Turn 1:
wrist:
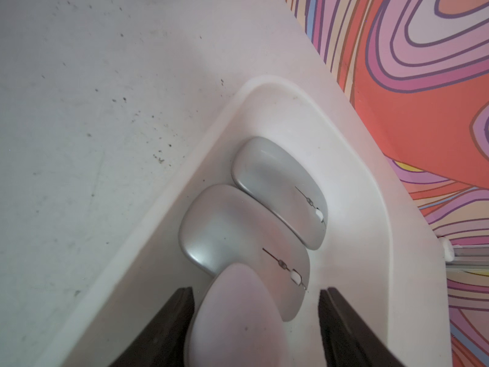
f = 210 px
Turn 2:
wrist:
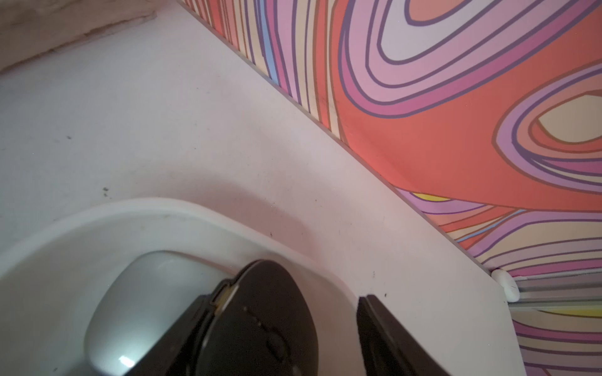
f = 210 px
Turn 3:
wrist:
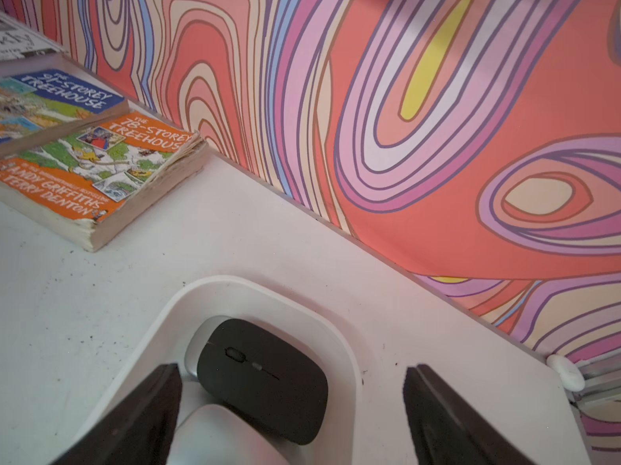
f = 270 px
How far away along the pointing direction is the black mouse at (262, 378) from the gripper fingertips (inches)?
2.8 inches
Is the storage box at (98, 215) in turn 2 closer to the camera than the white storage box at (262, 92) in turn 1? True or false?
true
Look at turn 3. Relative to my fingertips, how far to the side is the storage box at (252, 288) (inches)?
left: 1.7 inches
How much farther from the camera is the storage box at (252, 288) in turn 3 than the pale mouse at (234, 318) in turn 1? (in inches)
6.0 inches
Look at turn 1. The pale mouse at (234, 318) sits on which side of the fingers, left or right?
left
